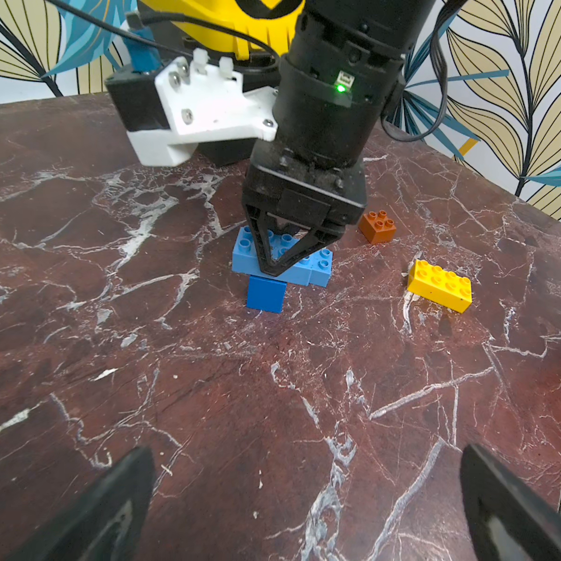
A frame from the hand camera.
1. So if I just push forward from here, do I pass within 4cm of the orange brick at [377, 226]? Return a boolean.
False
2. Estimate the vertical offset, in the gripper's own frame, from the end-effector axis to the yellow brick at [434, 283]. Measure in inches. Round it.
It's 3in down in the gripper's frame.
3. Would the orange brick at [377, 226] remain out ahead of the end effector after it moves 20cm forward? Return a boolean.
True
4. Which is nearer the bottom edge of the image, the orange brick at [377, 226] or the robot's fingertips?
The robot's fingertips are nearer the bottom of the image than the orange brick at [377, 226].
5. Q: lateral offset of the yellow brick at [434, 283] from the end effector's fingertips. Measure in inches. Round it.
5in to the right, approximately.
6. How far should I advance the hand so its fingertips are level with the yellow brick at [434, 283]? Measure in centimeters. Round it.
About 23cm, forward only.
